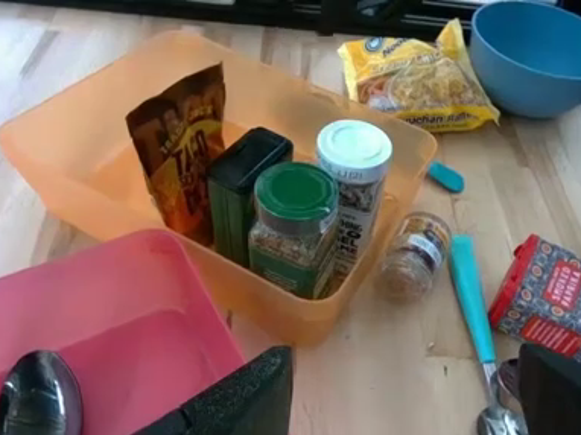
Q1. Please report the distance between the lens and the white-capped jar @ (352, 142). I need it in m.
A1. 0.291

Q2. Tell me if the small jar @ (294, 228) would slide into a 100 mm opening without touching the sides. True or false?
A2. True

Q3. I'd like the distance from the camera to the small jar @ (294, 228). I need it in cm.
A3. 25.5

